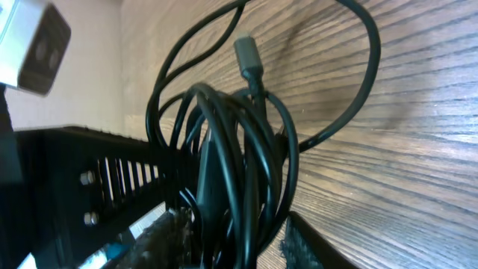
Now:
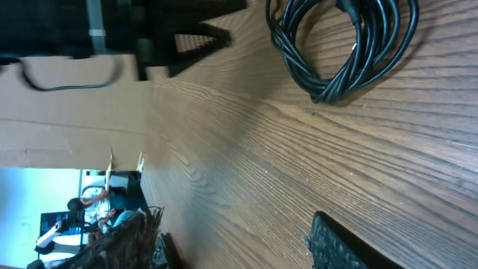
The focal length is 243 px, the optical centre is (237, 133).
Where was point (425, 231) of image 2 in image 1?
[374, 214]
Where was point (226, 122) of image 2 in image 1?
hidden
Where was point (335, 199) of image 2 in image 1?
[299, 202]
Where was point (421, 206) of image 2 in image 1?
[366, 192]
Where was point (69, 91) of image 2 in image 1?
hidden
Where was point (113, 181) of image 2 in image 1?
hidden
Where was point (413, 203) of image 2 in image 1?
[360, 191]
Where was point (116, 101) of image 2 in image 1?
hidden
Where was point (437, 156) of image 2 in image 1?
[367, 144]
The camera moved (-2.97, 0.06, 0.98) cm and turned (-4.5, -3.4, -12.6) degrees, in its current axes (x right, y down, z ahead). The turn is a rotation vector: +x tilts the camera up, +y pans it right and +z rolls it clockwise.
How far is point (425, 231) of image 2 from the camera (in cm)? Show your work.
In image 1: (374, 214)
Lens distortion: small
With the camera's turn undone = (374, 214) rotated by (4.5, 3.4, 12.6) degrees = (370, 225)
Shift in x = 370 - 425 = -55 px
Pixels from centre = 370 - 237 = 133 px
Depth = (focal length * move right - pixels from centre * move ahead) / shift = (243 * (-2.97) - 133 * 0.98) / (-55) = (-721.71 - 130.34) / (-55) = -852.05 / (-55) = 15.5 cm
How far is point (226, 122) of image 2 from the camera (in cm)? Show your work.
In image 1: hidden, so can't triangulate
Depth ~ 38.8 cm
